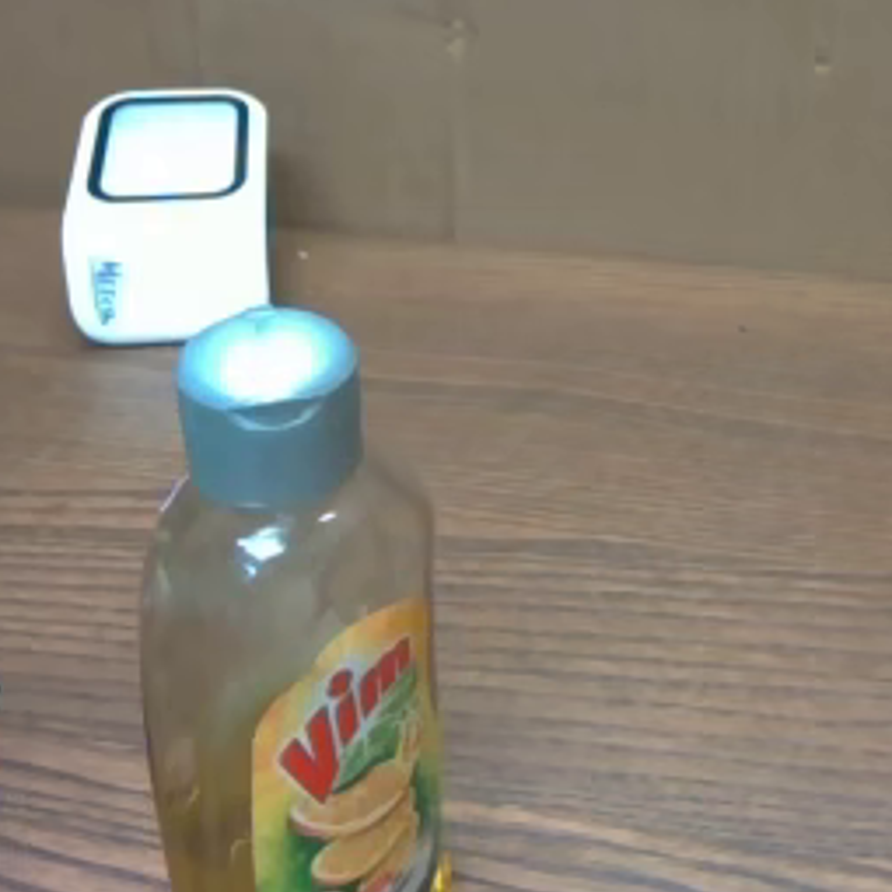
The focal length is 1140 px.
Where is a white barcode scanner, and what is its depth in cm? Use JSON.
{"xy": [166, 176], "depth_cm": 53.5}
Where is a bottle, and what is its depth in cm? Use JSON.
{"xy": [285, 589], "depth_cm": 19.7}
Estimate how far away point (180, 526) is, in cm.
20.3
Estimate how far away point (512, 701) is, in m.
0.339
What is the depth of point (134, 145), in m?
0.549
